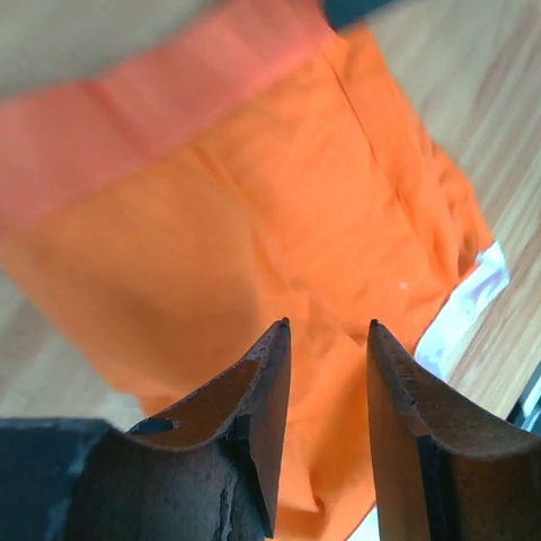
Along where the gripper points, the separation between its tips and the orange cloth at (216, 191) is 5.2 centimeters.
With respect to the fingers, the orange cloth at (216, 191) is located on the left.
